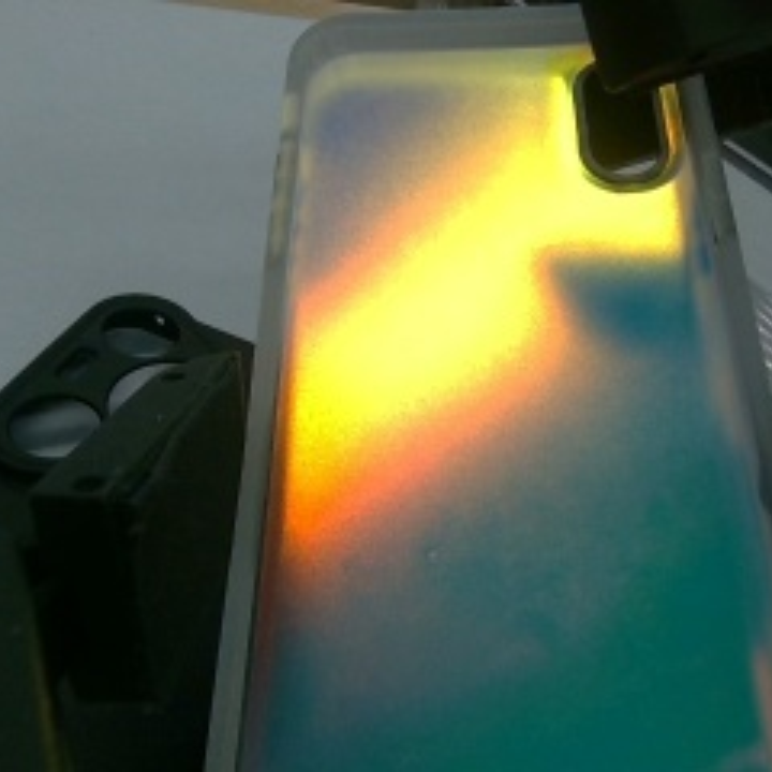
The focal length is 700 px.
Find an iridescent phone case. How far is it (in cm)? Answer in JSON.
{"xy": [519, 603], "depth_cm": 8.3}
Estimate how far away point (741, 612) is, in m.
0.081
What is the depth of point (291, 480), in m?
0.091
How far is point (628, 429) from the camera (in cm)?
8.9
